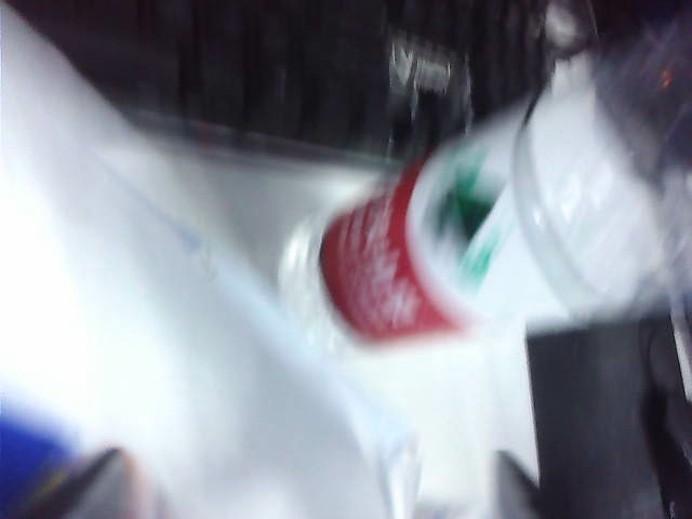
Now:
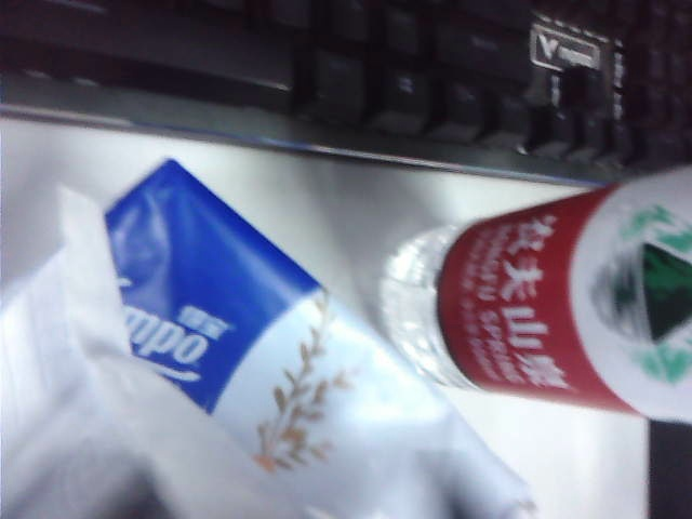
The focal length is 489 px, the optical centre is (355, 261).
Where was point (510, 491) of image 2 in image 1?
[388, 416]
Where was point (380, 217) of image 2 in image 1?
[272, 210]
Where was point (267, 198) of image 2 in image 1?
[166, 189]
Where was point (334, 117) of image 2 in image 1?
[221, 115]
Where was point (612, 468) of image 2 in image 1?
[501, 435]
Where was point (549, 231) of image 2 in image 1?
[395, 191]
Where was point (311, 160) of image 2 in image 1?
[210, 162]
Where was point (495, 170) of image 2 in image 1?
[369, 167]
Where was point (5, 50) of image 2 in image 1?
out of view
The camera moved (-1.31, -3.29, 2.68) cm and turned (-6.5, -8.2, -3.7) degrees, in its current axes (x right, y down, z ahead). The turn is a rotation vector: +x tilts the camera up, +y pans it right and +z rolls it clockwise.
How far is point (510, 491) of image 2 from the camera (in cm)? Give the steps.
In image 1: (388, 416)
Lens distortion: small
Corrected for the turn = (388, 416) rotated by (6.5, 8.2, 3.7) degrees = (449, 363)
Disparity in y = 363 - 491 = -128 px
Pixels from centre = 363 - 261 = 102 px
Depth = (focal length · move down - pixels from centre · move ahead) / disparity = (489 · (-3.29) - 102 · 2.68) / (-128) = (-1608.81 - 273.36) / (-128) = -1882.17 / (-128) = 14.7 cm
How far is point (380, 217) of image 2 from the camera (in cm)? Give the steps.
In image 1: (272, 210)
Lens distortion: small
Corrected for the turn = (272, 210) rotated by (6.5, 8.2, 3.7) degrees = (347, 151)
Disparity in y = 151 - 217 = -66 px
Pixels from centre = 151 - 261 = -110 px
Depth = (focal length · move down - pixels from centre · move ahead) / disparity = (489 · (-3.29) - (-110) · 2.68) / (-66) = (-1608.81 - (-294.8)) / (-66) = -1314.01 / (-66) = 19.9 cm
